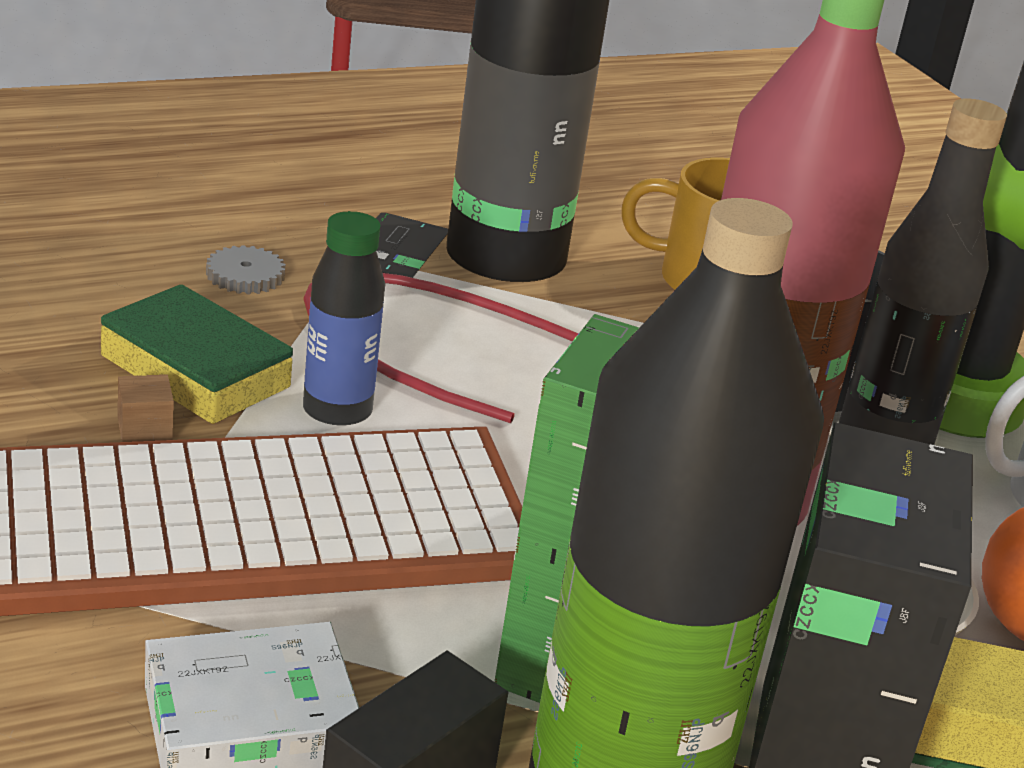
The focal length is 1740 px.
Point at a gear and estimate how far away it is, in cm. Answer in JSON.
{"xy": [245, 269], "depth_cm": 116.9}
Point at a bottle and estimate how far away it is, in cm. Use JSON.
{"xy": [684, 515], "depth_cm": 65.0}
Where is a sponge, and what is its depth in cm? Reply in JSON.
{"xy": [197, 352], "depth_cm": 103.4}
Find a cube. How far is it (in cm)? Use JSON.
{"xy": [145, 408], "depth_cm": 98.7}
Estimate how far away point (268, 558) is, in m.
0.90
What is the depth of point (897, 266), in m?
1.01
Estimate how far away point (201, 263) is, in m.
1.19
